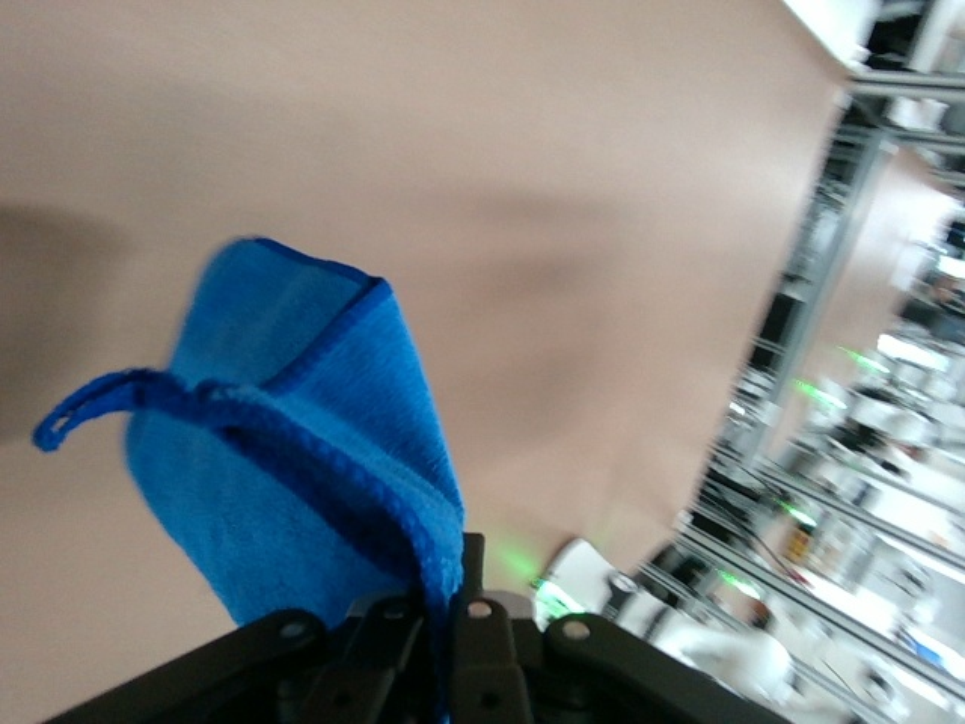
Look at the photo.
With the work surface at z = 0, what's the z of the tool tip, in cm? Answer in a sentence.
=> The tips are 32.0 cm up.
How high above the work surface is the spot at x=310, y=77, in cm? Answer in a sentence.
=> It's 0.0 cm up.
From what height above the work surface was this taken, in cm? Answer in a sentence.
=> The camera is at 40.1 cm.
